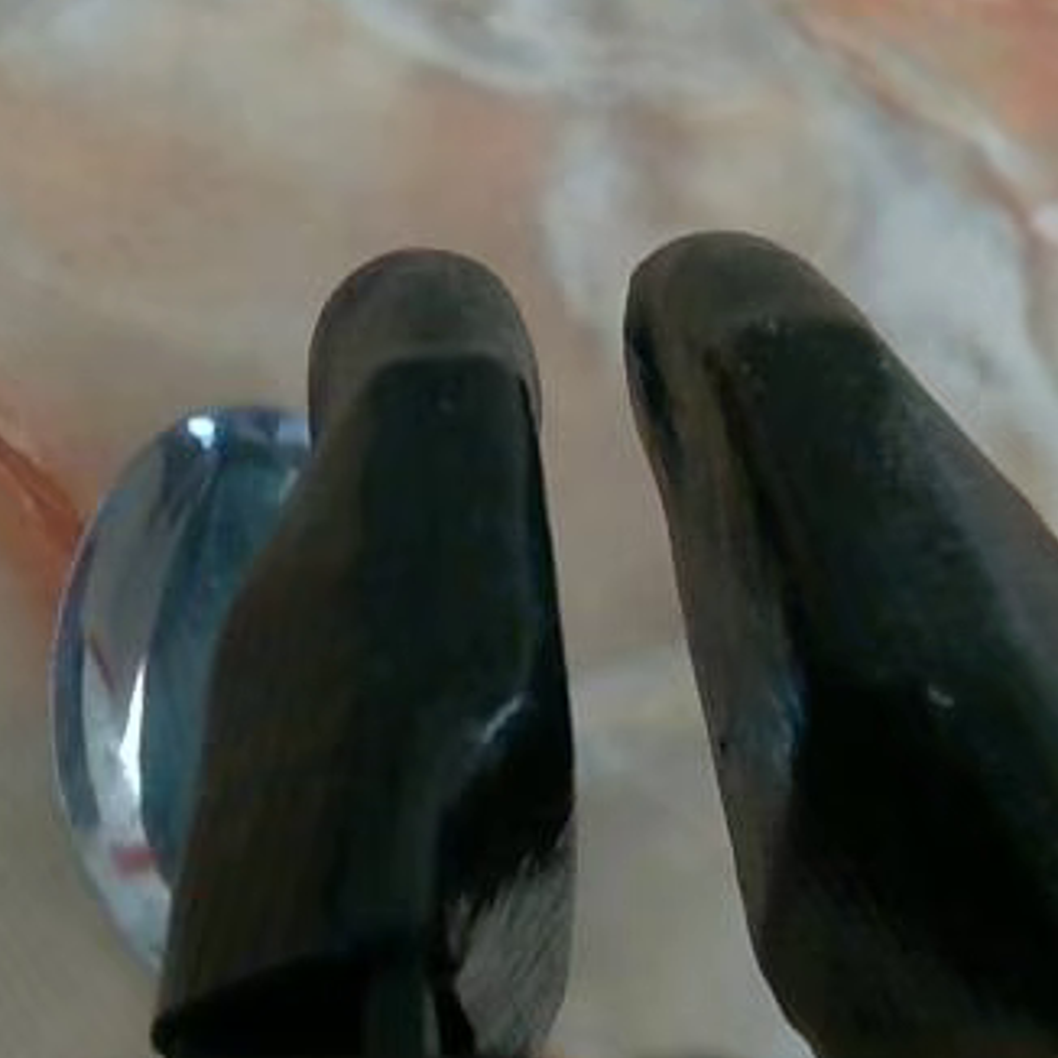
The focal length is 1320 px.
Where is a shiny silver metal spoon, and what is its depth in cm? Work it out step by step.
Location: (183, 524)
Edges: (85, 872), (218, 413)
Size in pixels = √((218 − 85)² + (872 − 413)²) = 478 px
Actual size ≈ 4.8 cm
Depth = focal length × actual size ÷ size in pixels = 1320 × 4.8 ÷ 478 = 13.3 cm
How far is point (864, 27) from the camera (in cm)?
21.8
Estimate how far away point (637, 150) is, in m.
0.195
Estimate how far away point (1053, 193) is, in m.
0.205
